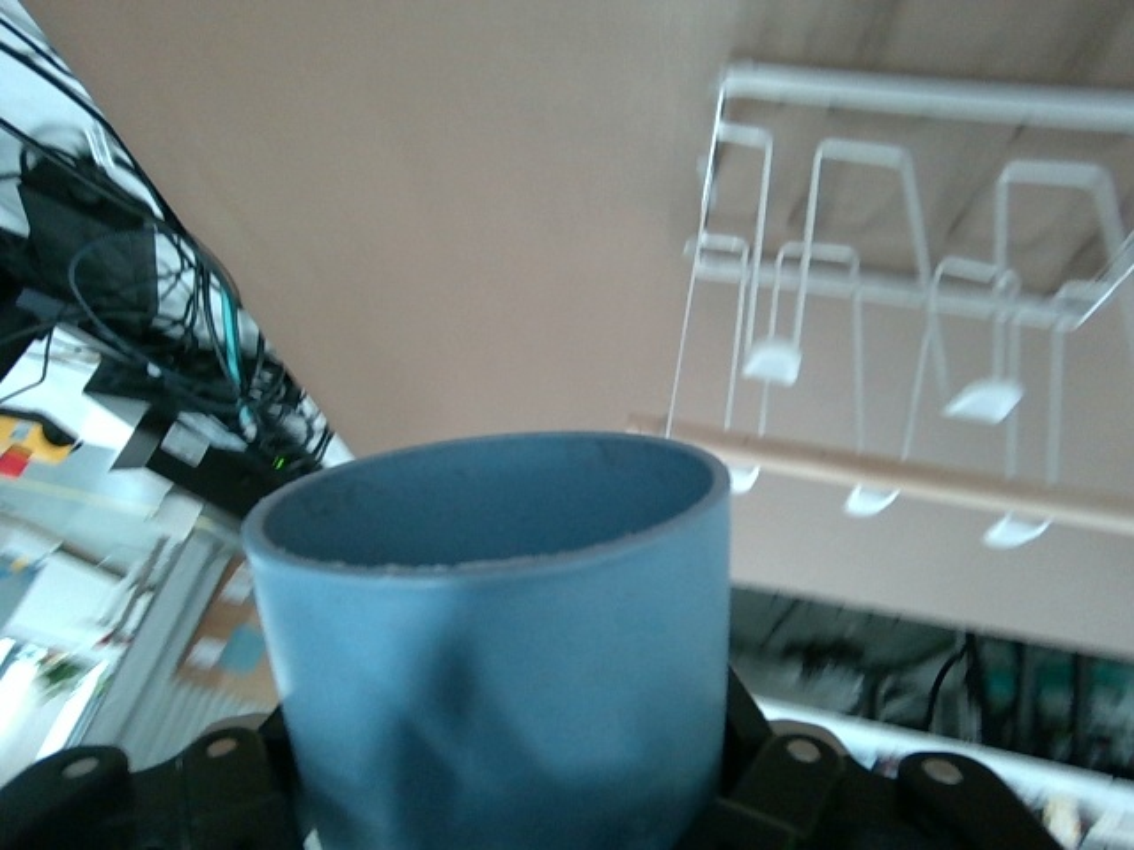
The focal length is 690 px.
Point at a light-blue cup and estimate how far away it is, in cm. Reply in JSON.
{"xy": [493, 611], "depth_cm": 7.6}
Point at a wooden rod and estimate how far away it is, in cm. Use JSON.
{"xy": [1085, 509], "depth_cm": 27.2}
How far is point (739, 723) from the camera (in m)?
0.121
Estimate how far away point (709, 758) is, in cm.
10.2
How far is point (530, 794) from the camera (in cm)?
8.3
